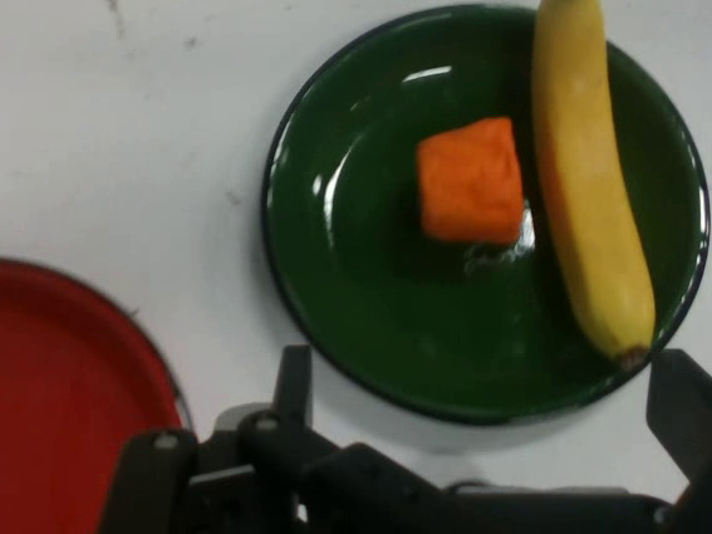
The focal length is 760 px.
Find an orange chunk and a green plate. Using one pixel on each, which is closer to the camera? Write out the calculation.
Orange chunk: pixel (471, 181), depth: about 35.6 cm
Green plate: pixel (352, 258), depth: about 40.1 cm
Comparison: 35.6 < 40.1
Closer to the camera: orange chunk
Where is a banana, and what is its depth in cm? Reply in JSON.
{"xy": [588, 171], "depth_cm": 37.1}
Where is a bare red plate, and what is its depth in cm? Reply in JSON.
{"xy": [35, 395], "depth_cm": 37.6}
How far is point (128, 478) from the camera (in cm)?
11.0
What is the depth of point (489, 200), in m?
0.353
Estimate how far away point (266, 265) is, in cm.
40.5
